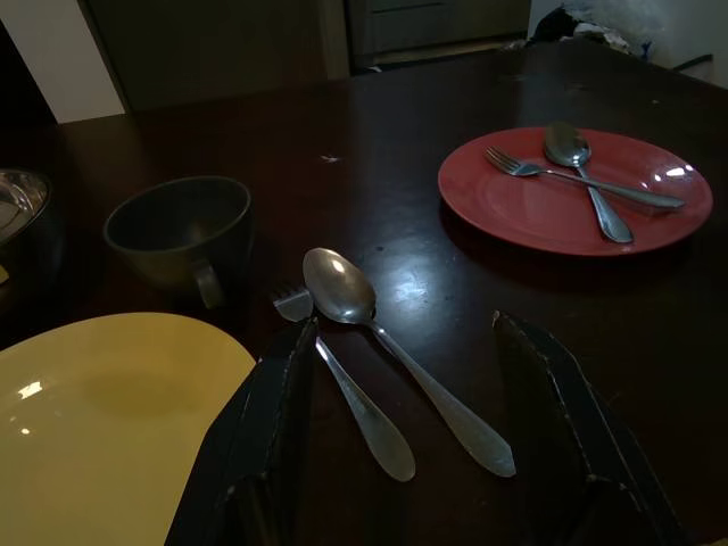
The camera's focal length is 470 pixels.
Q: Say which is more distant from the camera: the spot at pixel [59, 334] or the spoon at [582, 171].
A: the spoon at [582, 171]
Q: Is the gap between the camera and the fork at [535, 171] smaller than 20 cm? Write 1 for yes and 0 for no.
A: 0
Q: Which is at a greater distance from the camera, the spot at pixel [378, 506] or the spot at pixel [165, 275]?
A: the spot at pixel [165, 275]
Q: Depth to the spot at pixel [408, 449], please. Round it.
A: about 23 cm
